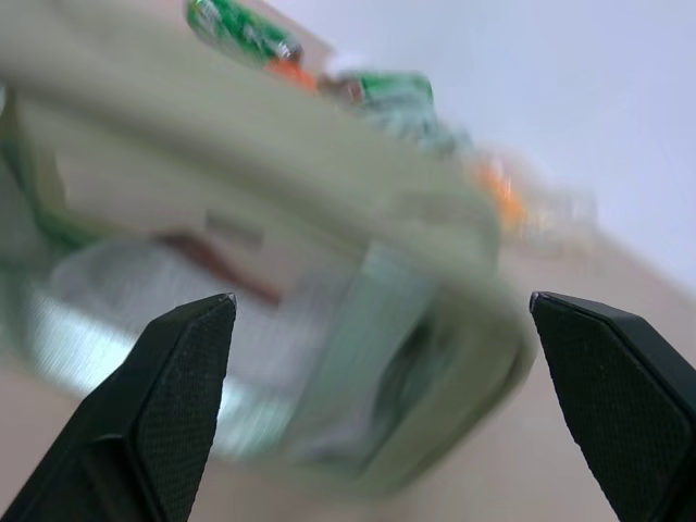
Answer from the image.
pixel (134, 472) depth estimate: 5.8 cm
range delta pixel (251, 21) minus pixel (679, 377): 44.2 cm
closer to camera (pixel (617, 370) vs pixel (660, 261)): pixel (617, 370)
